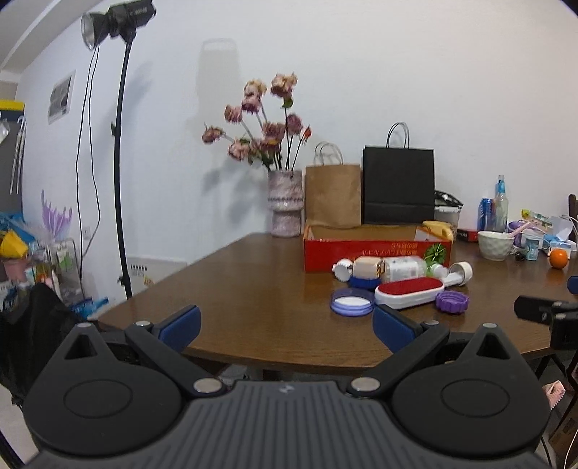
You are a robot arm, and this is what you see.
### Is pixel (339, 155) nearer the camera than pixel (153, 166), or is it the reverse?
I'd say pixel (339, 155).

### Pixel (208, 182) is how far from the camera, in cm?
Somewhere near 110.4 centimetres.

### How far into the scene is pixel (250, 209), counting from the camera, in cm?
Estimated at 108.7 centimetres.

